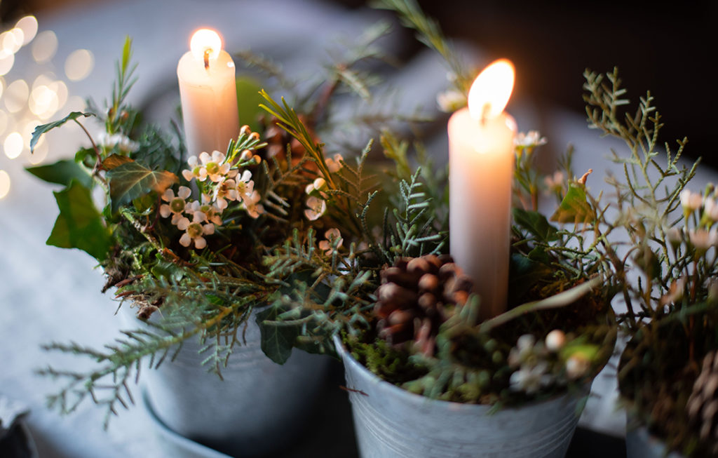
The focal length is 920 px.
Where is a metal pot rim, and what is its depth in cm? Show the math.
Position in the image: (438, 403)
Edge pixels: (346, 365), (587, 395)
Size in pixels = √((587 - 346)² + (395 - 365)²) = 243 px
Physical size ≈ 8.4 cm
Distance from the camera = focal length × physical size / size in pixels = 920 × 8.4 / 243 = 31.8 cm
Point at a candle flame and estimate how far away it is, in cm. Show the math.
Position in the image: (491, 90)
Edge pixels: (476, 119), (507, 59)
Size in pixels = √((507 - 476)² + (119 - 59)²) = 68 px
Physical size ≈ 2.4 cm
Distance from the camera = focal length × physical size / size in pixels = 920 × 2.4 / 68 = 32.5 cm
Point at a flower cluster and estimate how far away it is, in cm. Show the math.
Position in the image: (212, 193)
Edge pixels: (178, 227), (257, 137)
Size in pixels = √((257 - 178)² + (227 - 137)²) = 120 px
Physical size ≈ 4.9 cm
Distance from the camera = focal length × physical size / size in pixels = 920 × 4.9 / 120 = 37.6 cm
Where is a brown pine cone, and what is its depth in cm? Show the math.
Position in the image: (418, 299)
Edge pixels: (385, 339), (451, 259)
Size in pixels = √((451 - 385)² + (339 - 259)²) = 104 px
Physical size ≈ 3.6 cm
Distance from the camera = focal length × physical size / size in pixels = 920 × 3.6 / 104 = 31.8 cm
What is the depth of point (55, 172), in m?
0.422
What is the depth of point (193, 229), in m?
0.376
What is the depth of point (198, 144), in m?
0.392
